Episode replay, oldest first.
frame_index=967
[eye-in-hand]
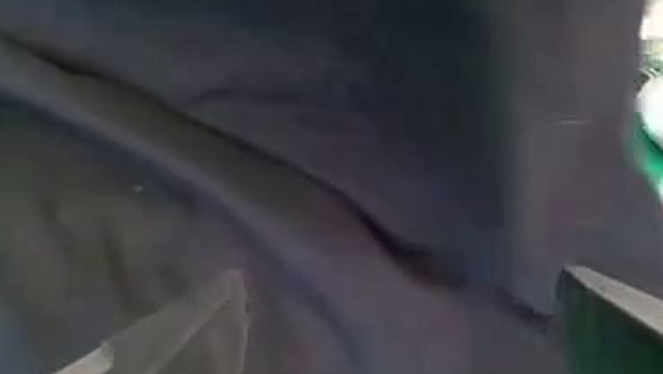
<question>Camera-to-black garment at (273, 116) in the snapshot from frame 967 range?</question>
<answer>~21.9 cm</answer>
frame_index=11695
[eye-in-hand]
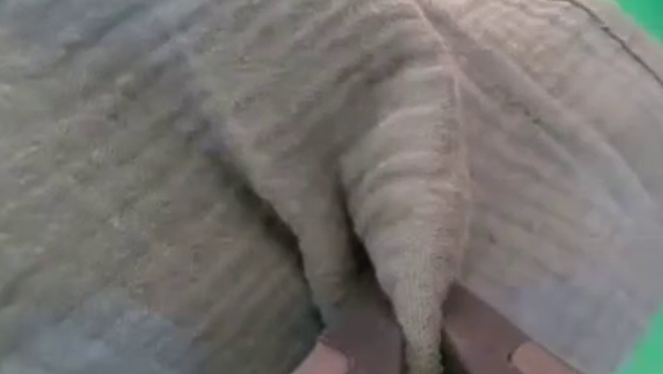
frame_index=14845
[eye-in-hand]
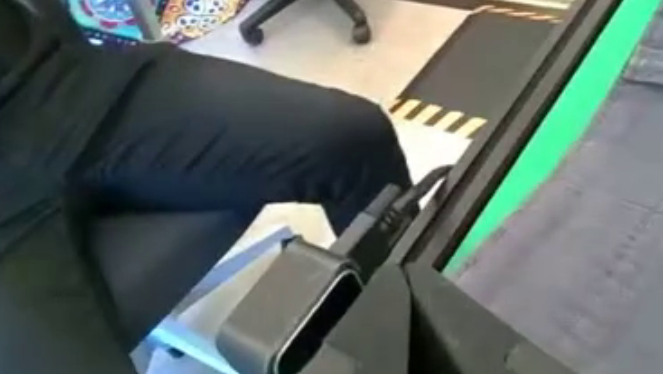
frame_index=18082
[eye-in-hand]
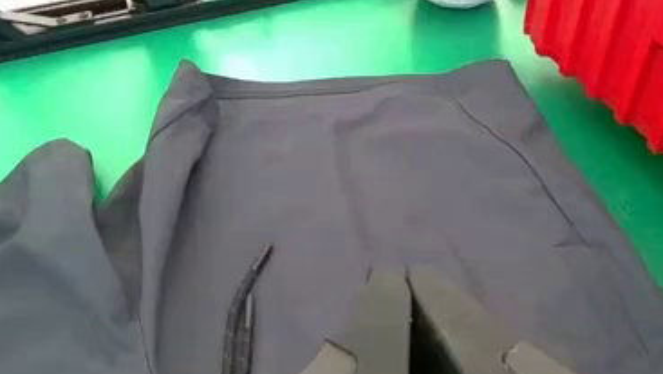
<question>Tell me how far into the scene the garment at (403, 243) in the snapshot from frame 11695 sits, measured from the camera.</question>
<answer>~9.3 cm</answer>
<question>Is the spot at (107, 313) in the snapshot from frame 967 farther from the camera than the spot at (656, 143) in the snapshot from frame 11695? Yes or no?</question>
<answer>yes</answer>
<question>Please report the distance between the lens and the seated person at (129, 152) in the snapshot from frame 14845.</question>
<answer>~60.9 cm</answer>
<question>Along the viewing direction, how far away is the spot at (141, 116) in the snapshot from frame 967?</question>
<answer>~20.2 cm</answer>
